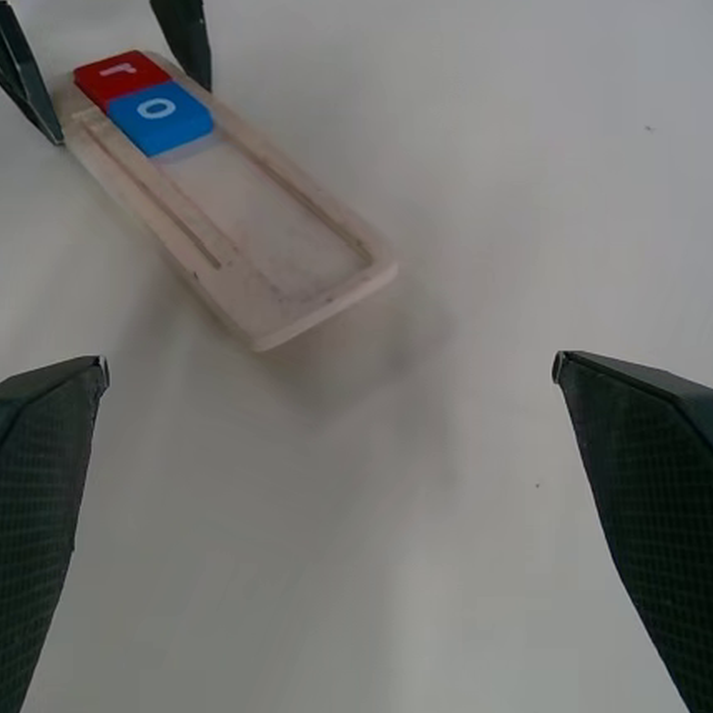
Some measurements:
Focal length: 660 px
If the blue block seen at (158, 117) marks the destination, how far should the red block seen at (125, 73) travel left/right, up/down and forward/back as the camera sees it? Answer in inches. 0.7 in right; 1.0 in down; 0.8 in back.
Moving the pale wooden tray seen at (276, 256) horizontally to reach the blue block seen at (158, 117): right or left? Left.
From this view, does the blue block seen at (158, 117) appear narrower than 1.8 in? Yes.
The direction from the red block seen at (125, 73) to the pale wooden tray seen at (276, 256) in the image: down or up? Down.
